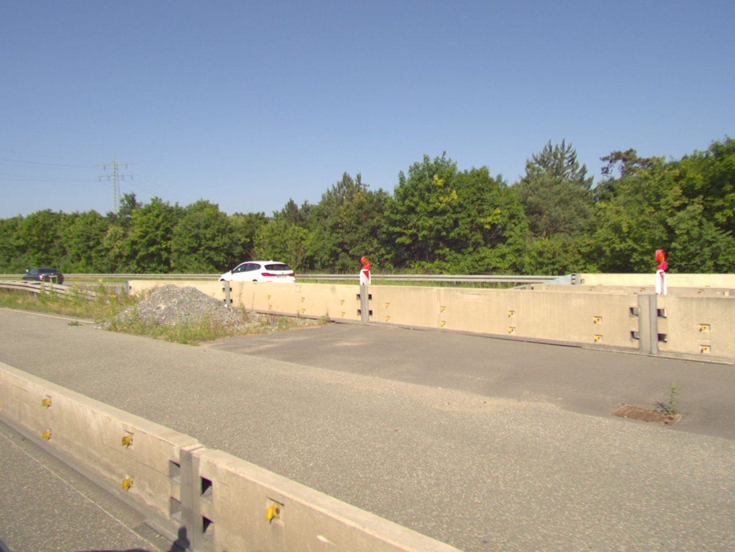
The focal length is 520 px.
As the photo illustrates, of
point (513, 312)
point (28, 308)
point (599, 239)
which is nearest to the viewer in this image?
point (513, 312)

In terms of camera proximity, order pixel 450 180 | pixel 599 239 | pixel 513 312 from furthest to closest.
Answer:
pixel 450 180, pixel 599 239, pixel 513 312

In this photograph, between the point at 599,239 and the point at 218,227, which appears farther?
the point at 218,227

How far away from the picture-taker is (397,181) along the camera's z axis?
3400cm

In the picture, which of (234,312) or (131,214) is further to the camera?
(131,214)

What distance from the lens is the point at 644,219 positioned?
25.7m

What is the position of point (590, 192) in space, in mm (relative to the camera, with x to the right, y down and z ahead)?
(19544, -7120, 44769)

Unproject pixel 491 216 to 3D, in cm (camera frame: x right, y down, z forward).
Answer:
(731, -337, 3012)

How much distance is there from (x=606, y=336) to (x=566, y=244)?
22096 millimetres

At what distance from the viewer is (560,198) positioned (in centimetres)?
3631

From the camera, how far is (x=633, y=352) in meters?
7.46

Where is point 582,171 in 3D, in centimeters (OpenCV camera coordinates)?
(1876, -880, 4447)

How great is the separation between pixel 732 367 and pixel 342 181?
182ft

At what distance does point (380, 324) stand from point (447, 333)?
1.89 m

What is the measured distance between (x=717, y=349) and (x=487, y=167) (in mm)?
29867

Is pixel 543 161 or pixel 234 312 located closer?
pixel 234 312

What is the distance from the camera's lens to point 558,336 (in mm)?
8409

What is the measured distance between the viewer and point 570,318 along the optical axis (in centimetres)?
826

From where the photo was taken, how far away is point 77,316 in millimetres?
16647

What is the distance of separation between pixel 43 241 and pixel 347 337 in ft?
270

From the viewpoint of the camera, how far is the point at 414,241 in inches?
1451

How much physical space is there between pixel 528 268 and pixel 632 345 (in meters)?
22.7

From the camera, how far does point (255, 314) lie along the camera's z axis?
14264mm
